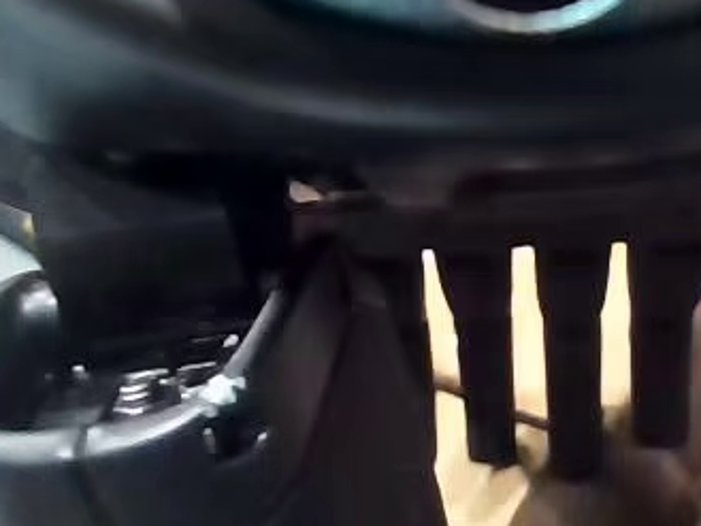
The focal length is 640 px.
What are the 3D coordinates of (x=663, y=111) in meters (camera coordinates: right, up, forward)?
(0.025, 0.012, 0.051)

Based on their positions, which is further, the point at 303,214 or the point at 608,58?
the point at 303,214

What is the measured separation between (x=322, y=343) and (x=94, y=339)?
21mm

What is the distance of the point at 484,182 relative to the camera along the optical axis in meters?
0.062

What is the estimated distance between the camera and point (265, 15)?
0.053 m

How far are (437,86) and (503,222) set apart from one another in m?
0.024

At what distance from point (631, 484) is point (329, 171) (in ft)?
0.378

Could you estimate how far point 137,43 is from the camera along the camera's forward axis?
54mm

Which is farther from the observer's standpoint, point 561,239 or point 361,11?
point 561,239

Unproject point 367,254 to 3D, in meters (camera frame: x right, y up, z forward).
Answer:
(0.002, 0.001, 0.087)

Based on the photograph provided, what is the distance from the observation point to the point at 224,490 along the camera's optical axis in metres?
0.050

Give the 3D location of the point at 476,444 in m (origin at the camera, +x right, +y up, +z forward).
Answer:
(0.029, -0.042, 0.145)

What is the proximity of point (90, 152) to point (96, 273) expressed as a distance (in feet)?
0.036

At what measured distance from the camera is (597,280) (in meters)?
0.106

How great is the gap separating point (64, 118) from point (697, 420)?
0.471 feet

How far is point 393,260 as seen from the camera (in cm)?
9.9

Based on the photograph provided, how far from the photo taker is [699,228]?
71 millimetres

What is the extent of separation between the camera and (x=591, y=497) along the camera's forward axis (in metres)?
0.136

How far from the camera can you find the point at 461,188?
6.4 cm

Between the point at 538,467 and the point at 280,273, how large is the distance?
0.104 metres
